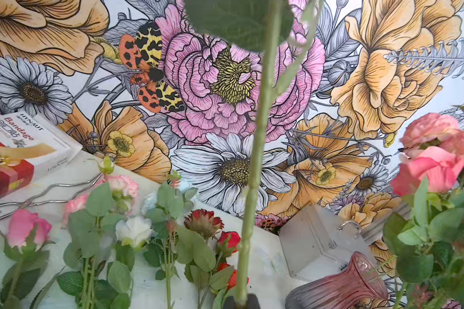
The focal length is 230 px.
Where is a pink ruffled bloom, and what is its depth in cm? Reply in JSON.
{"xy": [435, 126], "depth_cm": 33.9}
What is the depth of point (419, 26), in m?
0.451
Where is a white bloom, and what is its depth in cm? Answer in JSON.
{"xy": [133, 230], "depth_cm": 39.1}
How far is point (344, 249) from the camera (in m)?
0.631
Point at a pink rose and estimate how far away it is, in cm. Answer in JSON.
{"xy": [437, 164], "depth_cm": 29.2}
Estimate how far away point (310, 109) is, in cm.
52.9
